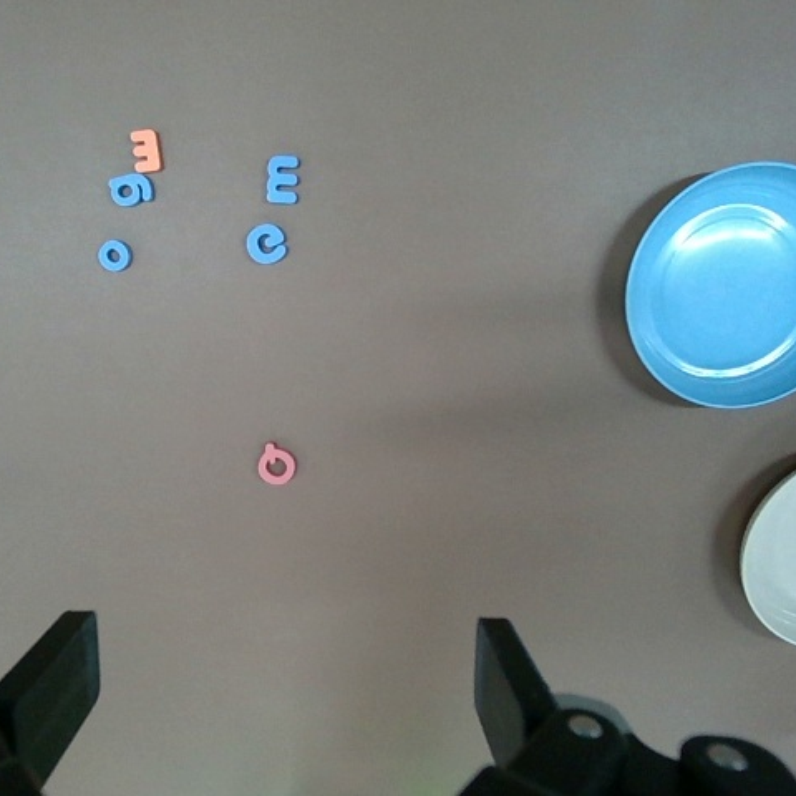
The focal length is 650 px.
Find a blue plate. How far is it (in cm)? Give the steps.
Pixel: (742, 272)
Endpoints: (739, 165), (739, 407)
Size in the image = 407 − 165 = 242 px
Real size ≈ 19.6 cm
Distance from the camera = focal length × real size / size in the image = 650 × 19.6 / 242 = 52.6 cm
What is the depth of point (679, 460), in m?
0.576
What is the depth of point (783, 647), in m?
0.618
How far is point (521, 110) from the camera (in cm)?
51.2
